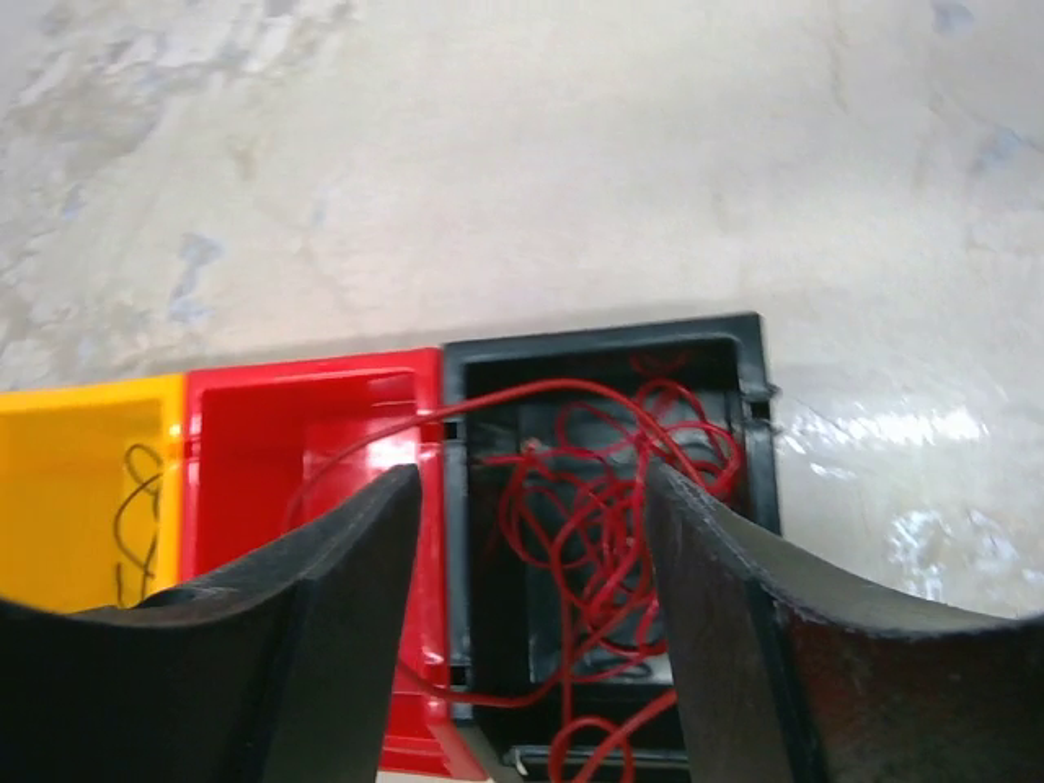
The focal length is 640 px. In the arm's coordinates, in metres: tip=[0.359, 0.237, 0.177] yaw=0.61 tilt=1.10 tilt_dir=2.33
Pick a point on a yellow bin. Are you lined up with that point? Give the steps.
Yellow bin: pixel (92, 455)
Where the gripper would land if lowered vertically: (624, 505)
Offset right in the image ~ -0.287 m
Offset up in the image ~ 0.028 m
Image right, in the arm's axes = (cos(yaw), sin(yaw)) = (cos(0.61), sin(0.61)) = (0.820, 0.573)
Image up, in the arm's axes = (-sin(yaw), cos(yaw)) = (-0.573, 0.820)
Move = offset right * image right + offset up * image up = -0.287 * (0.820, 0.573) + 0.028 * (-0.573, 0.820) = (-0.251, -0.141) m
Target = tip + move = (0.359, 0.237) + (-0.251, -0.141) = (0.108, 0.096) m
Distance to move = sqrt((-0.251)**2 + (-0.141)**2) = 0.288 m
Lined up (within 0.02 m)? 0.288 >= 0.02, so no
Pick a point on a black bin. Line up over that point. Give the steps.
Black bin: pixel (506, 635)
Where the gripper would land if lowered vertically: (624, 505)
Offset right in the image ~ -0.046 m
Offset up in the image ~ -0.055 m
Image right, in the arm's axes = (cos(yaw), sin(yaw)) = (cos(0.61), sin(0.61)) = (0.820, 0.573)
Image up, in the arm's axes = (-sin(yaw), cos(yaw)) = (-0.573, 0.820)
Move = offset right * image right + offset up * image up = -0.046 * (0.820, 0.573) + (-0.055) * (-0.573, 0.820) = (-0.006, -0.071) m
Target = tip + move = (0.359, 0.237) + (-0.006, -0.071) = (0.353, 0.166) m
Distance to move = sqrt((-0.006)**2 + (-0.071)**2) = 0.071 m
Lined up before moving (within 0.02 m)? 0.071 >= 0.02, so no
